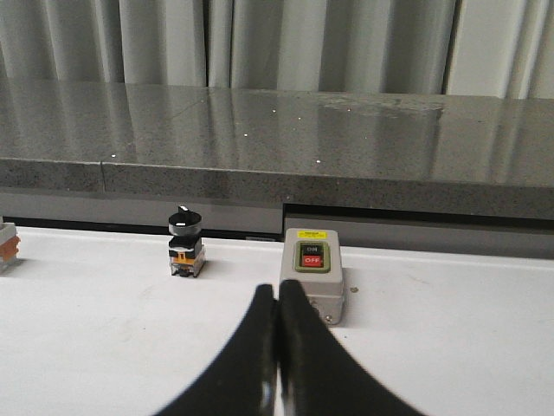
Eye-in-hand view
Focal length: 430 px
Of point (85, 259) and point (386, 61), nearest the camera position is point (85, 259).
Of point (299, 156) and point (410, 81), the one with the larger depth is point (410, 81).
Straight-line distance, point (85, 259) to point (410, 81): 88.9 cm.
Along the viewing axis, point (353, 38) lies beyond point (48, 289) by 64.1 cm.
The camera is separated from point (30, 396) by 31.8 cm.
The segment joining point (299, 156) and point (30, 396) has a length of 38.0 cm.
A string stretched from point (48, 289) to point (353, 38) would measure 91.7 cm.
